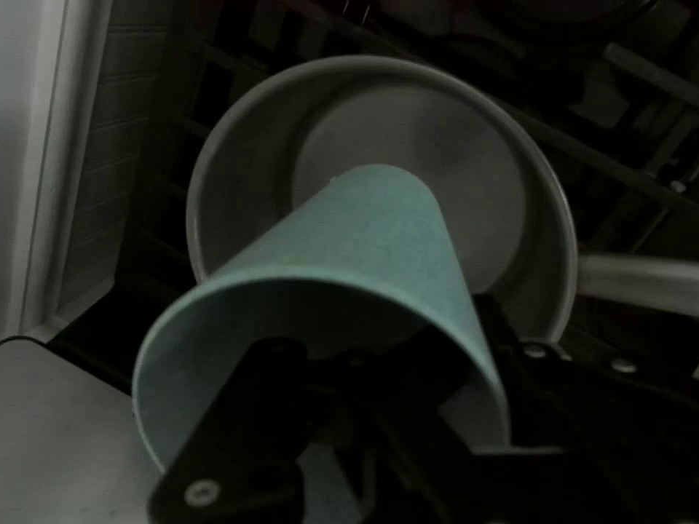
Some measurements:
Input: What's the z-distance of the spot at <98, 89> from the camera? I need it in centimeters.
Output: Close to 44.0 cm.
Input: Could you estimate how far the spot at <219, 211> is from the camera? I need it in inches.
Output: Close to 12.1 in.
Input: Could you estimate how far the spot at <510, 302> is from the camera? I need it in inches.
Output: Depth: 12.9 in.
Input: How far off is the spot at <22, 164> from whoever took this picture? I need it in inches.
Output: The depth is 16.6 in.
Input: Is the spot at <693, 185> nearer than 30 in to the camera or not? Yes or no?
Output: yes
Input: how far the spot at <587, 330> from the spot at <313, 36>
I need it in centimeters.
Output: Estimated: 26.2 cm.
